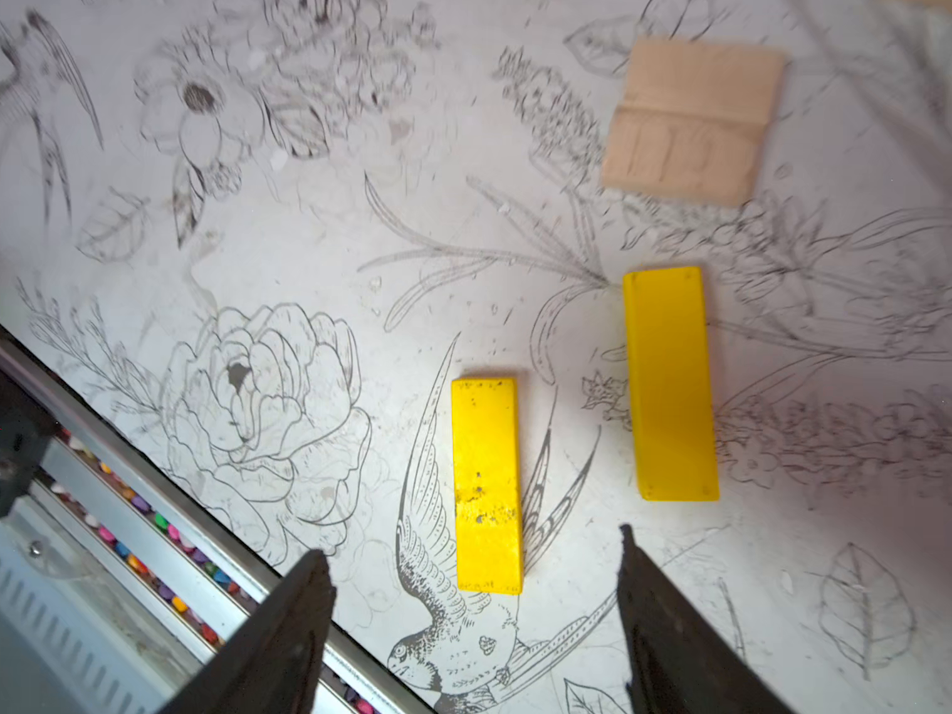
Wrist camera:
[request] Estimate the distance from the fingertips to the small beige block seen at (692, 117). In cm, please.
[reply] About 18 centimetres
